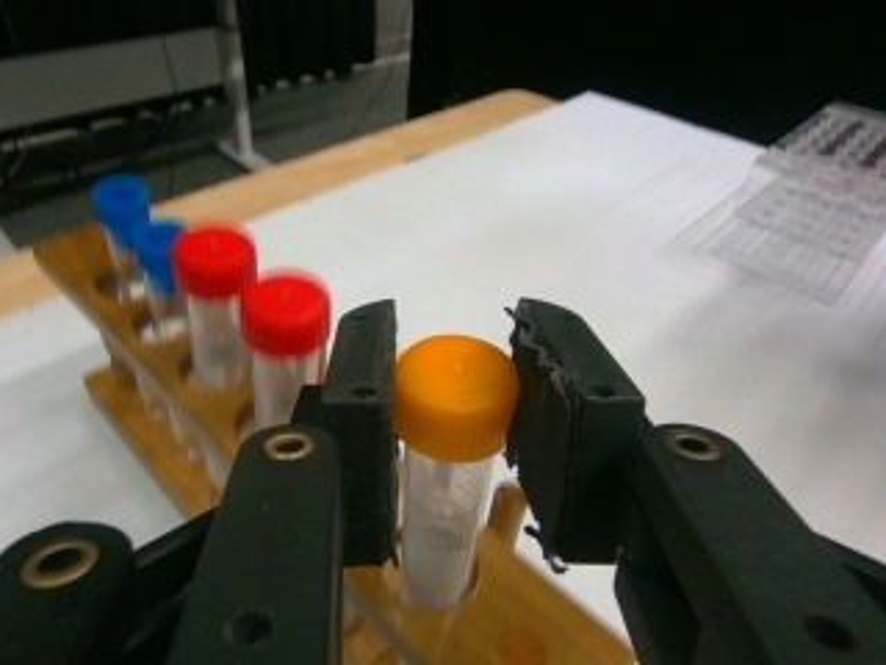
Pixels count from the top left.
<question>If the image were rotated 90 degrees clockwise, would the blue cap seen at (120, 189) be above or below the orange cap seen at (452, 369)?</question>
<answer>Above</answer>
<question>Going left to right through the image, is the orange cap seen at (452, 369) the first of the blue cap seen at (120, 189) and the orange cap seen at (452, 369) you would count?</question>
<answer>No</answer>
<question>If a ripple spread out evenly in all directions from the camera, which object would it pass second, the blue cap seen at (120, 189) or the orange cap seen at (452, 369)?</question>
<answer>The blue cap</answer>
<question>When painting this scene from back to front, would the orange cap seen at (452, 369) be painted after the blue cap seen at (120, 189)?</question>
<answer>Yes</answer>
